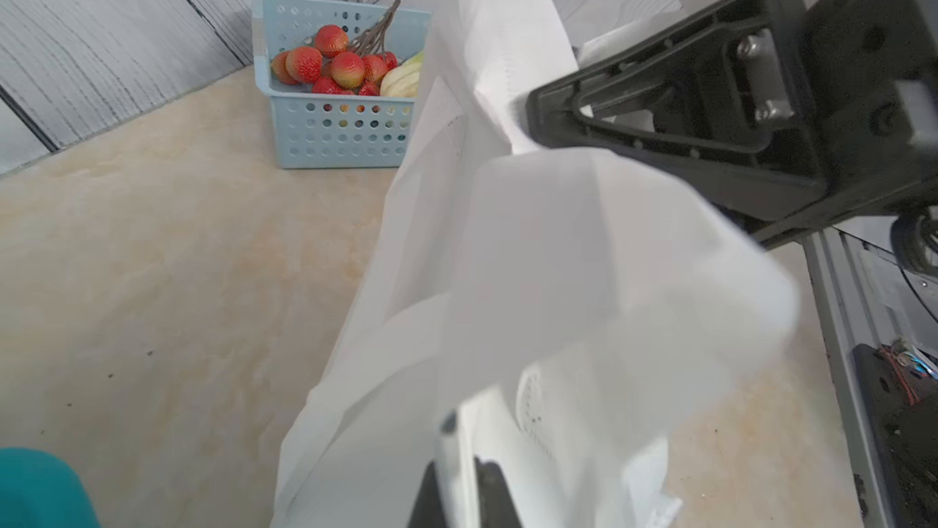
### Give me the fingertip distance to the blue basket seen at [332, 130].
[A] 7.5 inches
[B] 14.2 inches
B

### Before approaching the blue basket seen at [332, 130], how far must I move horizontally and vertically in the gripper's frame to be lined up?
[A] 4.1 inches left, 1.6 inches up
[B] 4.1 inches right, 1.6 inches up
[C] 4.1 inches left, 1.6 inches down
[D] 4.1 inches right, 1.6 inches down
C

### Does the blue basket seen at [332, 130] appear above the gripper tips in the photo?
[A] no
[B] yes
B

